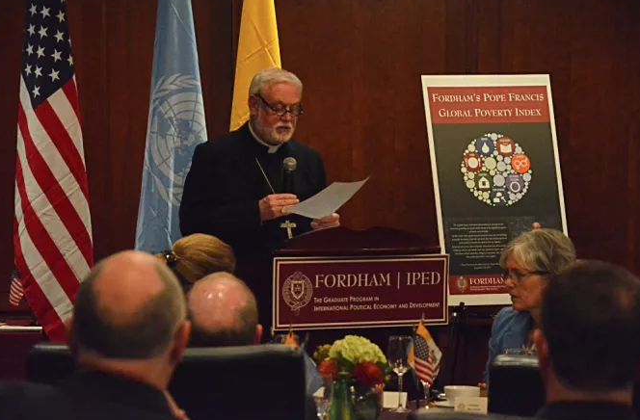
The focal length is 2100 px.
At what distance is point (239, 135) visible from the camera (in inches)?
380

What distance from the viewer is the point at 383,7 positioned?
12811 millimetres

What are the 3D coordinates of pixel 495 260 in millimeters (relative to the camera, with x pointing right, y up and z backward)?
(993, -286, -11841)

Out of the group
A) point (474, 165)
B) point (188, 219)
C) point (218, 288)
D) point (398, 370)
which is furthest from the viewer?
point (474, 165)

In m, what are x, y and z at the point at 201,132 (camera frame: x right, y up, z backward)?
(-0.62, 0.41, -11.08)

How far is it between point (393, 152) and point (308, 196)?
385cm

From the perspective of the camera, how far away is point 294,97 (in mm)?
8906

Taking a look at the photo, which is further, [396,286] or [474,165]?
[474,165]

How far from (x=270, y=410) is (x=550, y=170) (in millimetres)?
8093

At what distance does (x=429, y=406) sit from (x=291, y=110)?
9.61ft

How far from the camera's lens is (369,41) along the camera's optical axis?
12.8m

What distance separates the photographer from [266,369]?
161 inches

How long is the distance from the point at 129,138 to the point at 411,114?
1.73m

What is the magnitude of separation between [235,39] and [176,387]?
8.66 metres

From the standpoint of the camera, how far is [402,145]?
12.9 meters

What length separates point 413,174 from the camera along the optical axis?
12934 mm

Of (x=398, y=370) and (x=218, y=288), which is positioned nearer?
(x=218, y=288)

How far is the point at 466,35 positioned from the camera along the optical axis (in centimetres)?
1285

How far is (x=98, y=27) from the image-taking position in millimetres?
12553

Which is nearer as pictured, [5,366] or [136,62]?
[5,366]

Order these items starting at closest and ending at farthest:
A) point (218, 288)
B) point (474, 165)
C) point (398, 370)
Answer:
point (218, 288) → point (398, 370) → point (474, 165)

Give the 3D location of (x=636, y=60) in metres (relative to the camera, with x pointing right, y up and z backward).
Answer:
(1.96, 0.93, -13.01)

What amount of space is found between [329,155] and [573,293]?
965cm
